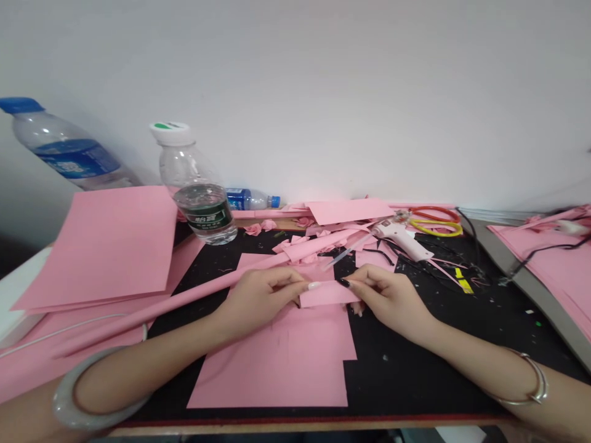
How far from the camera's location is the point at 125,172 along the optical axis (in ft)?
1.14

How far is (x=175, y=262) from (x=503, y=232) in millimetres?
597

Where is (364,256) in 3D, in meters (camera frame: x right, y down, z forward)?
(0.118, 0.078, 0.324)

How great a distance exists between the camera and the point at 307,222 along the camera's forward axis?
37.6 centimetres

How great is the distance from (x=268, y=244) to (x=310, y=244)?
78 millimetres

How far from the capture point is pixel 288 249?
0.30m

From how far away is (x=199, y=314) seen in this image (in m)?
0.26

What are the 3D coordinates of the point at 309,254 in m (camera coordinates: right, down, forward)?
(0.023, 0.068, 0.303)

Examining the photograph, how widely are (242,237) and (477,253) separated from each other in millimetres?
423

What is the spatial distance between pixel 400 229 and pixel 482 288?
0.17 meters

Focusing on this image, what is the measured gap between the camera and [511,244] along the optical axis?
1.083 feet

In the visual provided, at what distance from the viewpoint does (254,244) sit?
1.131 feet

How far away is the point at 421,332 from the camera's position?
0.19 m

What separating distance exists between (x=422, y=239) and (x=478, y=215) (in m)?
0.18

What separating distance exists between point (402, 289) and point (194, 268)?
28.9cm

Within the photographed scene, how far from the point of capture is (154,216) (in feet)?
0.93

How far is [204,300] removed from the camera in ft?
0.85

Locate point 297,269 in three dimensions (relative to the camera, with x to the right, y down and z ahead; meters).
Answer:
(0.004, 0.100, 0.304)
